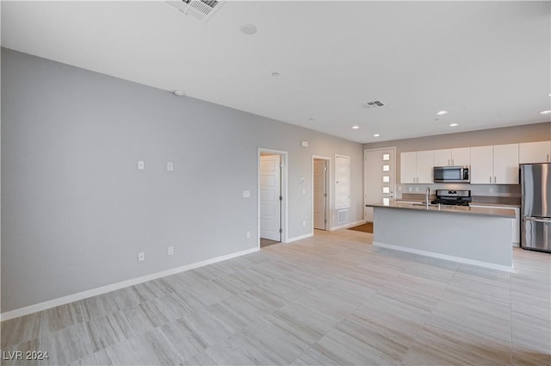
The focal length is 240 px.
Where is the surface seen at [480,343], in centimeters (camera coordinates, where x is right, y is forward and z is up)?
(184, 219, -144)

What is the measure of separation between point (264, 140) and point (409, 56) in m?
3.06

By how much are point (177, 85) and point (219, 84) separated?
2.01 feet

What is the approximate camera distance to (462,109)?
14.9ft

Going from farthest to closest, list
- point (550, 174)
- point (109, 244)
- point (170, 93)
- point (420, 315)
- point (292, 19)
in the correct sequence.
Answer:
point (550, 174) > point (170, 93) > point (109, 244) > point (420, 315) > point (292, 19)

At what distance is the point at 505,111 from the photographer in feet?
15.2

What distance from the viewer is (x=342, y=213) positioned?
7465 mm

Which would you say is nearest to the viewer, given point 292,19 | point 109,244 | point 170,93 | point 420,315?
point 292,19

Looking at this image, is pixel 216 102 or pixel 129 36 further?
pixel 216 102

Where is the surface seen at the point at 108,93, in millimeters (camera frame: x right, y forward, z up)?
(-2172, 3180, 1167)

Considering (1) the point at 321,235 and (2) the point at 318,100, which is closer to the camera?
(2) the point at 318,100

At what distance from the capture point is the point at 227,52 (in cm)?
258

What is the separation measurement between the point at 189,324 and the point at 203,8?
114 inches

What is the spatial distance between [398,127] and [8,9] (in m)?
6.46

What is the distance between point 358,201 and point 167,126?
657 centimetres

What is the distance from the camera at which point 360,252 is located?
16.1ft

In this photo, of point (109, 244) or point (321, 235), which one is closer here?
point (109, 244)

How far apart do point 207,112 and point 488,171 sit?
259 inches

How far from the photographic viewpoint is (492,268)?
402 cm

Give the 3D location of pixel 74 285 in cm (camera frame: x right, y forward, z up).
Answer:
(-242, 294, -123)

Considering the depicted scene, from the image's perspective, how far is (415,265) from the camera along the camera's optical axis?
4156 mm

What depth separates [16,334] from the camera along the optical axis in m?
2.30

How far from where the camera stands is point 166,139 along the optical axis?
3.71 meters
